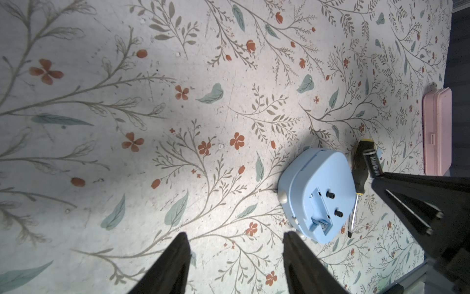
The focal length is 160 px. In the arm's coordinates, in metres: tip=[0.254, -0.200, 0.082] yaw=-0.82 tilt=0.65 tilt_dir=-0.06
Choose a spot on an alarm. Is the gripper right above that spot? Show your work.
Alarm: at (317, 193)
Spot straight below the gripper: (200, 202)
Gap right in the image ≈ 0.120 m
Gap up in the image ≈ 0.000 m
Image right, in the arm's axes = (cos(yaw), sin(yaw)) = (cos(-0.82), sin(-0.82)) = (0.682, -0.731)
Image up, in the arm's axes = (-sin(yaw), cos(yaw)) = (0.731, 0.682)
Move = gap right * image right + gap up * image up = 0.120 * (0.682, -0.731) + 0.000 * (0.731, 0.682) = (0.082, -0.088) m
Goal = tip + move = (0.254, -0.200) + (0.082, -0.088) = (0.336, -0.288) m
Distance to move = sqrt(0.082^2 + (-0.088)^2) = 0.120 m
Lined up (within 0.02 m)? 0.120 >= 0.02, so no
